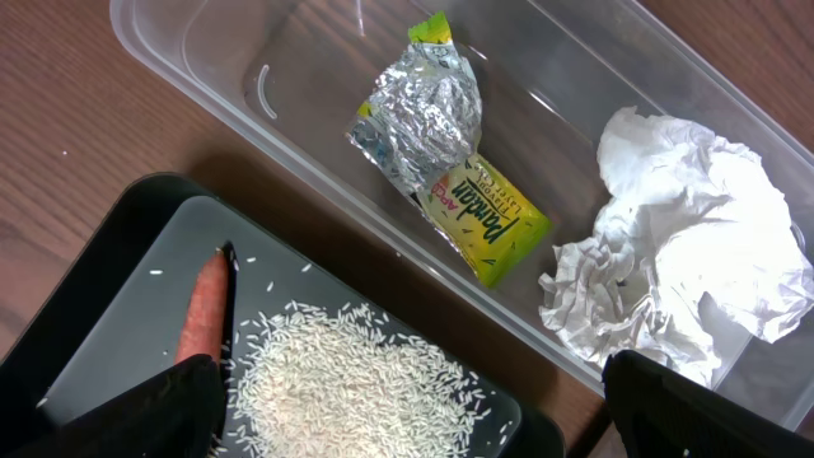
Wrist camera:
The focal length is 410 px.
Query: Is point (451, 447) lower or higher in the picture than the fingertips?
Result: In the picture, point (451, 447) appears lower than the fingertips.
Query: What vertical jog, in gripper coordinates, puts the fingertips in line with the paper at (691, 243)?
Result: Move 2.5 cm down.
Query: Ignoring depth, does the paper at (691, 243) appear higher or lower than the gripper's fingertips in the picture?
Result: The paper at (691, 243) is higher in the picture.
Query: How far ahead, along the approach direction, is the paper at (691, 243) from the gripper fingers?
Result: Estimated 11.2 cm.
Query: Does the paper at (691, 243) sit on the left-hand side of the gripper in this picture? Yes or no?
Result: no
